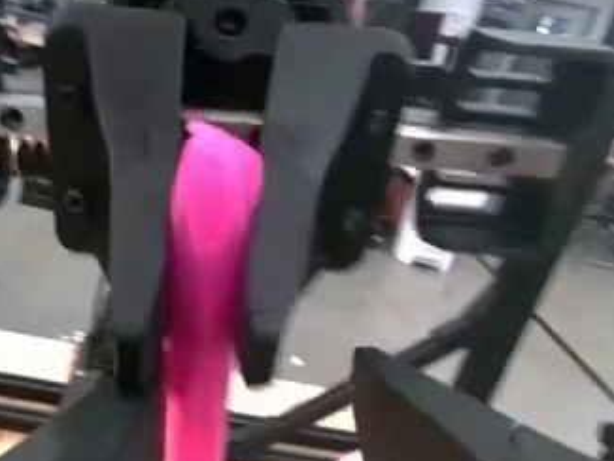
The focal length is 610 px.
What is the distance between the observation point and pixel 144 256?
9.6cm

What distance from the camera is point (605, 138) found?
0.556m

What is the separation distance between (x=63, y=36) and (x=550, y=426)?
2973mm

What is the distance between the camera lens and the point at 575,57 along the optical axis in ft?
0.528

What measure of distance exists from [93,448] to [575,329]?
4121 mm

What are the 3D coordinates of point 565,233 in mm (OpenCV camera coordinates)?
(228, 4, 591)

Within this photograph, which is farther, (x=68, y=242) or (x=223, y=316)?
(x=68, y=242)

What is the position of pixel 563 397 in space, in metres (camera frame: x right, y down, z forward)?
(1.186, 0.791, 3.031)

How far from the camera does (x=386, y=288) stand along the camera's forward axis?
3681 mm

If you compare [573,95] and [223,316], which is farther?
[573,95]

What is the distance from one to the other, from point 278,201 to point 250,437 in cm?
59.5

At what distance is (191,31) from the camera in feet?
0.502

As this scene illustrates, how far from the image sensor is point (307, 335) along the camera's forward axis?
113.04 inches

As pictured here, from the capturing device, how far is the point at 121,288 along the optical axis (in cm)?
9.4

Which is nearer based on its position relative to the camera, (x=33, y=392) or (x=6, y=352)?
(x=33, y=392)

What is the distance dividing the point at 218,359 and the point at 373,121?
0.069 metres

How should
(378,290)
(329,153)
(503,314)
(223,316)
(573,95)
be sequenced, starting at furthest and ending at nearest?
(378,290), (503,314), (573,95), (329,153), (223,316)

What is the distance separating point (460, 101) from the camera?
0.174m

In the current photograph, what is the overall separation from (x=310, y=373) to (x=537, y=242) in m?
2.457

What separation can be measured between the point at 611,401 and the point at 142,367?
3471mm

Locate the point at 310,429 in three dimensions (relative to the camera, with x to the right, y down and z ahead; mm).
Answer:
(3, 238, 726)

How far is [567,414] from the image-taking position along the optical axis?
2886 mm

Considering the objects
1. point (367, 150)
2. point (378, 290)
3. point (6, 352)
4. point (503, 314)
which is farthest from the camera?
point (378, 290)
